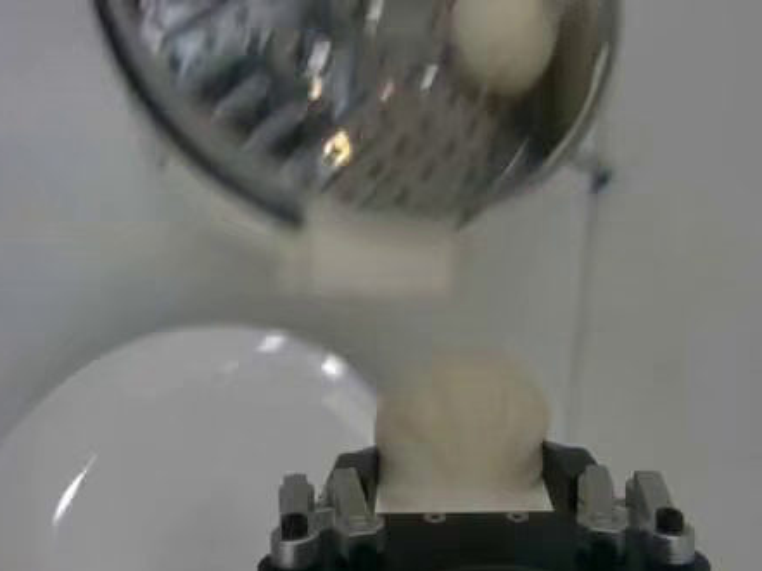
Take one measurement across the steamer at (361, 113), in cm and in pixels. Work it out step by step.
Real span ≈ 24.8 cm
Edge pixels: (147, 113), (593, 113)
Span in the image = 593 - 147 = 446 px
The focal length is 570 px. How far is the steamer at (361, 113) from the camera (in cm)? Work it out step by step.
Depth = focal length × real span / span in the image = 570 × 24.8 / 446 = 31.7 cm
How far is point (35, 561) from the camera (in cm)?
38.4
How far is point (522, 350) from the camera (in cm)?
56.6
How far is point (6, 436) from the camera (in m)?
0.389
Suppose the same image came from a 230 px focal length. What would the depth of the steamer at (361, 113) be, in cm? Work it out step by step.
Depth = focal length × real span / span in the image = 230 × 24.8 / 446 = 12.8 cm
